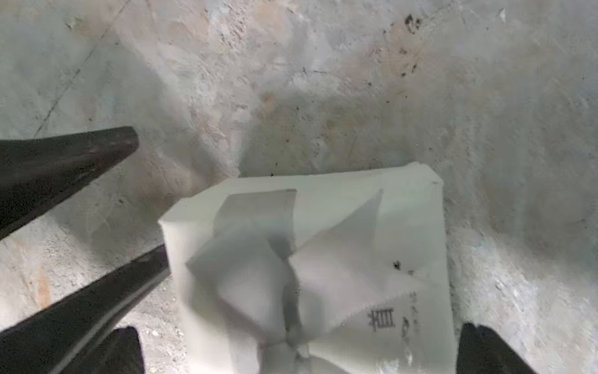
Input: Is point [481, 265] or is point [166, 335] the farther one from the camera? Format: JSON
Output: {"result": "point [166, 335]"}
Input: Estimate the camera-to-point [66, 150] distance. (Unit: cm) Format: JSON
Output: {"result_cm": 14.6}
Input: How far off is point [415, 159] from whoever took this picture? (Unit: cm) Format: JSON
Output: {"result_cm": 14.8}
